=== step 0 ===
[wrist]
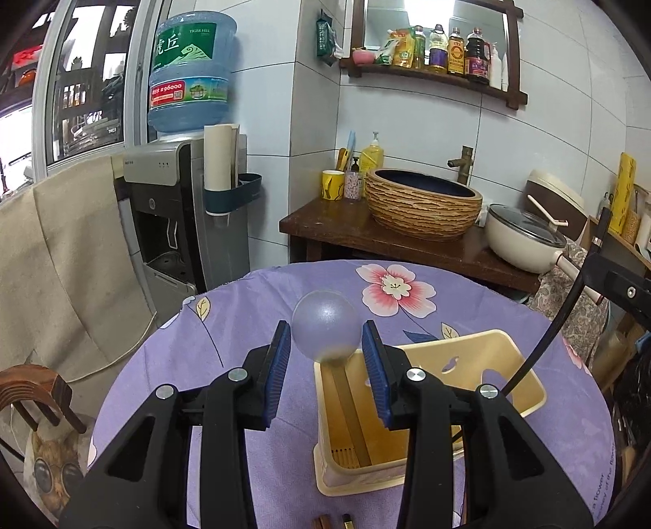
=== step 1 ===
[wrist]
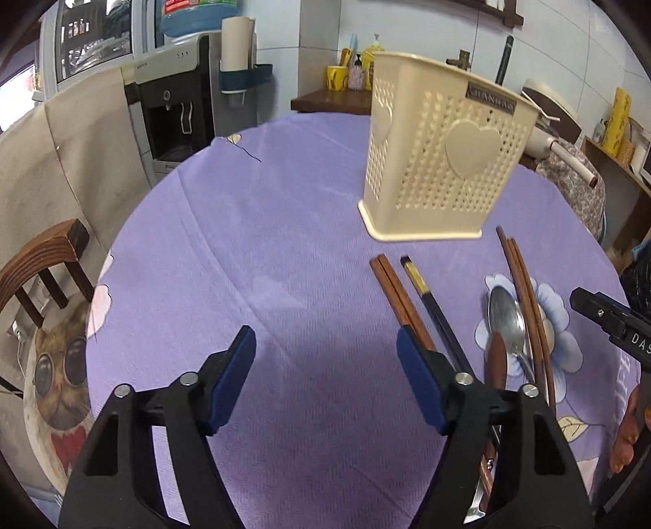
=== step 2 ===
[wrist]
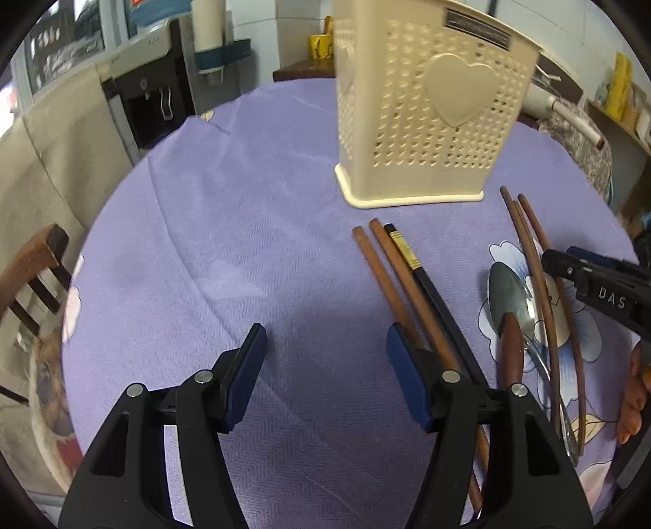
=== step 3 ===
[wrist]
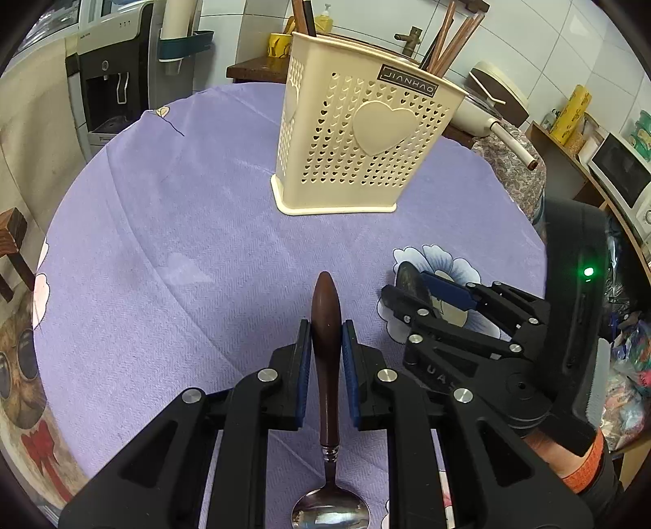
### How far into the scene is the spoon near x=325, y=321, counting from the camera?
4.5 inches.

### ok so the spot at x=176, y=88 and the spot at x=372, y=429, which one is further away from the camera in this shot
The spot at x=176, y=88.

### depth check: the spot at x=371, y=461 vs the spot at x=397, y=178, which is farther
The spot at x=397, y=178.

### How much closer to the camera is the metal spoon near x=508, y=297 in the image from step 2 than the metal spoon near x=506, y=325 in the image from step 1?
1.1 inches.

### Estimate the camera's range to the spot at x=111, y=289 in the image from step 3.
5.5 inches.

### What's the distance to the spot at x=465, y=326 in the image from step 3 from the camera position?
7.9 inches.

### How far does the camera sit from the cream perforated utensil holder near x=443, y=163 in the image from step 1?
6.5 inches.

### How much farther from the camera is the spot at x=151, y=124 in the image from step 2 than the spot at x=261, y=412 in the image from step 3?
20.7 inches.

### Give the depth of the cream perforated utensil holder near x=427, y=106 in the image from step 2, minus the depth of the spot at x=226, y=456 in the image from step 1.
0.8 inches.

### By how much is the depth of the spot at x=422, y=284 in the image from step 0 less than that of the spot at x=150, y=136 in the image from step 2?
6.4 inches.

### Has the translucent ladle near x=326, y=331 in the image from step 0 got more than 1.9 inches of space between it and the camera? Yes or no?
Yes.

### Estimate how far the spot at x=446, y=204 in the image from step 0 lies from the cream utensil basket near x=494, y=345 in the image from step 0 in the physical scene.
19.9 inches.

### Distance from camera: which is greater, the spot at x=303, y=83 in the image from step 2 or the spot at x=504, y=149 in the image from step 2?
The spot at x=303, y=83 in the image from step 2.

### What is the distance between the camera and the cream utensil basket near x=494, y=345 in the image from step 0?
5.8 inches.

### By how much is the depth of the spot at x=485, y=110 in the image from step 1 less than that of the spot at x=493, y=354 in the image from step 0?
0.8 inches.

